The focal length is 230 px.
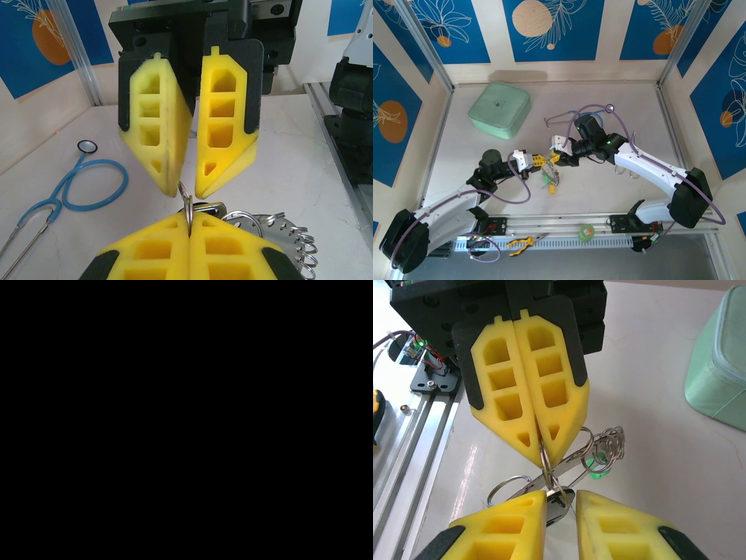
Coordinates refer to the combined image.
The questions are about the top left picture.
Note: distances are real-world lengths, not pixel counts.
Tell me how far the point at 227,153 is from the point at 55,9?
863 mm

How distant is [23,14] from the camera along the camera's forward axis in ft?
2.069

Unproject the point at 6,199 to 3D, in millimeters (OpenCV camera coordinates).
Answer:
(-358, 119, 451)

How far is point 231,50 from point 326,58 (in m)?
0.661

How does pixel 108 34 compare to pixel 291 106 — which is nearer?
pixel 291 106

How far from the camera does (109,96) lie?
2.871 ft

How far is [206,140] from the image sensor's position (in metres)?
0.097

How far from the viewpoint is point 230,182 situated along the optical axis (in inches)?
15.01

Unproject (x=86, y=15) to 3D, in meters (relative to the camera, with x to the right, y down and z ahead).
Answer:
(-0.322, -0.398, 0.728)

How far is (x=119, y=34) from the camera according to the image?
11.9cm

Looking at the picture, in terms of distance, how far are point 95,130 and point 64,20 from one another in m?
0.395

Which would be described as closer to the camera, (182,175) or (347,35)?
(182,175)

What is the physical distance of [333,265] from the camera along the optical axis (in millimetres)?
248

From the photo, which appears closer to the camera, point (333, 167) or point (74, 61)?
point (333, 167)

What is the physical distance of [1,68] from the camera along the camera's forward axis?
0.577 meters

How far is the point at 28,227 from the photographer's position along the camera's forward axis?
14.83 inches

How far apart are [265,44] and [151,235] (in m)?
0.108
